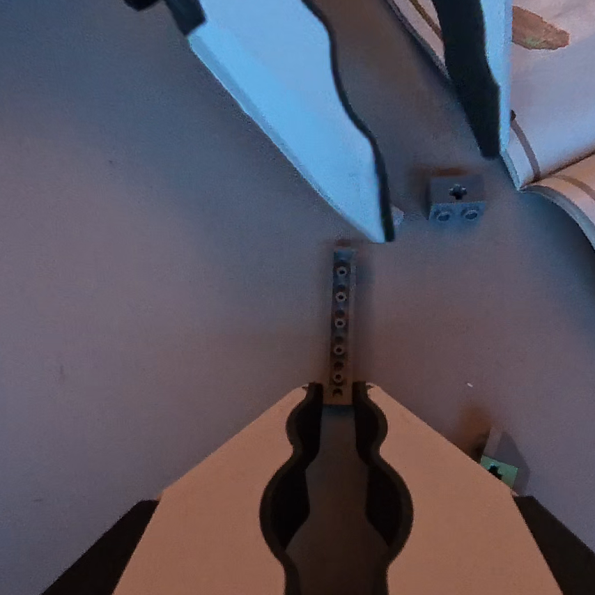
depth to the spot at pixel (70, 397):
159 mm
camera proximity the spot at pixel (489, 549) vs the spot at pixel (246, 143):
the spot at pixel (489, 549)
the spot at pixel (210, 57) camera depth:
135 mm
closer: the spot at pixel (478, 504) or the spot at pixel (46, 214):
the spot at pixel (478, 504)
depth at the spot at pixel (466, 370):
154 mm
